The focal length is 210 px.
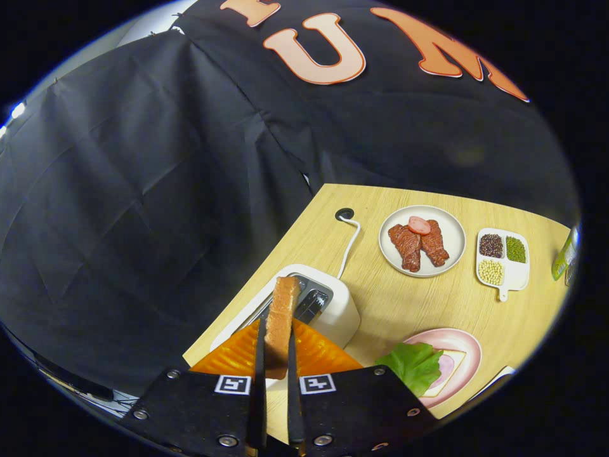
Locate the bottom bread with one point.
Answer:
[451,374]

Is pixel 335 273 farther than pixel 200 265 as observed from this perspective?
No

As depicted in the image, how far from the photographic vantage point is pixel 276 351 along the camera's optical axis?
0.332ft

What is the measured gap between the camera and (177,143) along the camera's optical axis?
2.074 ft

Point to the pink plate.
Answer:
[467,349]

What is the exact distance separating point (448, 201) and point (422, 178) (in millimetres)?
186

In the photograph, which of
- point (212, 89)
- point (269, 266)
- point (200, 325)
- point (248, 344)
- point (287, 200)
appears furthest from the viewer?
point (287, 200)

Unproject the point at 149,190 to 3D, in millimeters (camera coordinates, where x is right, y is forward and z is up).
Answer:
(-550, 588, 169)

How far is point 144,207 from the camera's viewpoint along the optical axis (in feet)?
1.912

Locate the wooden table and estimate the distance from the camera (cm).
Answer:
(410, 304), 33.9 cm

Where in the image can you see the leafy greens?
(413,365)

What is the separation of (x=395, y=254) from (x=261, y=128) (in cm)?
82.1

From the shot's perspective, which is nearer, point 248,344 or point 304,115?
point 248,344

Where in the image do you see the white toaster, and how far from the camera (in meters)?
[331, 311], 0.225 meters

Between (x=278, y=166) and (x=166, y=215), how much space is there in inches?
22.57

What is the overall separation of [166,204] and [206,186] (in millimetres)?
200

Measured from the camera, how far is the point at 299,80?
601 millimetres

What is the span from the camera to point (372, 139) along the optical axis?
2.190 feet

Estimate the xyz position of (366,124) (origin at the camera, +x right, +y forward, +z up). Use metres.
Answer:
(0.227, 0.620, 0.414)

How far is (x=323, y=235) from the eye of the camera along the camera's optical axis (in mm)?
578

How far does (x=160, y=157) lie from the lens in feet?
1.959

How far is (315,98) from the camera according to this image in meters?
0.647
